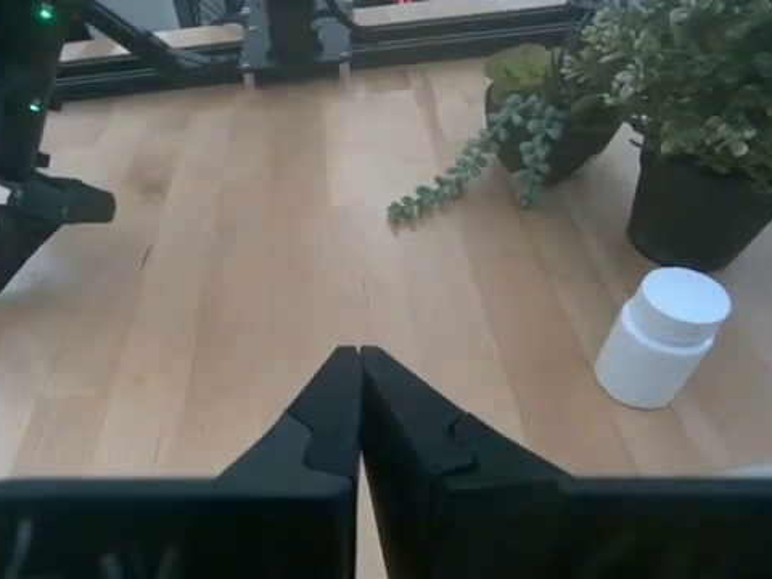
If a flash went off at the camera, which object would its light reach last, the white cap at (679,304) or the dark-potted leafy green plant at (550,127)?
the dark-potted leafy green plant
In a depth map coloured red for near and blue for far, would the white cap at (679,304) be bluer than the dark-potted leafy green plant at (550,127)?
no
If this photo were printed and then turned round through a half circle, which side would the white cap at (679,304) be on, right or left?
left
